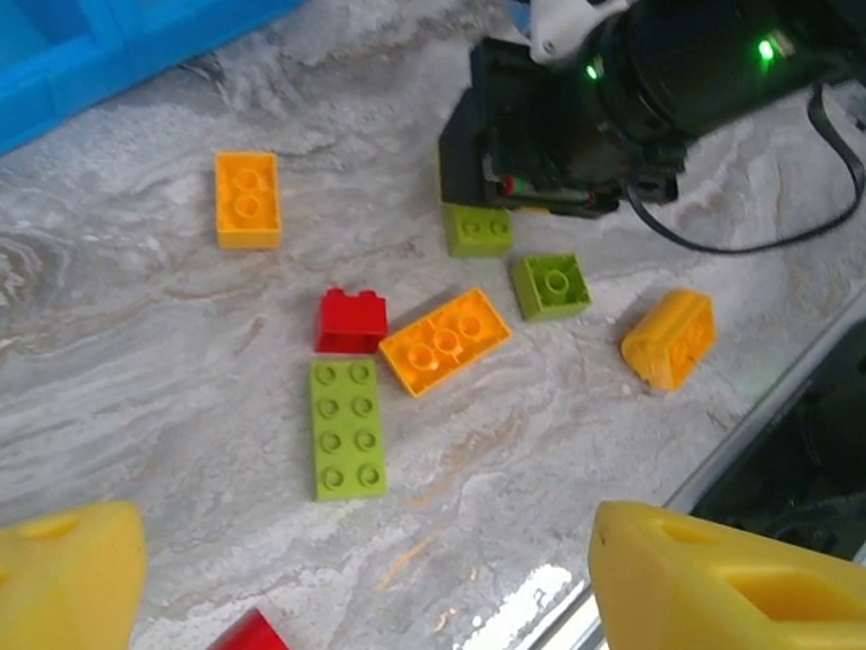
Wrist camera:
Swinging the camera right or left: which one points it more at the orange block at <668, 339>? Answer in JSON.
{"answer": "right"}
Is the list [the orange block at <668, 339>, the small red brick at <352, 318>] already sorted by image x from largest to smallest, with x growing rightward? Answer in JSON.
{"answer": "yes"}
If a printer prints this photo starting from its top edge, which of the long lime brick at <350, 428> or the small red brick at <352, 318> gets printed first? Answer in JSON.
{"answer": "the small red brick"}
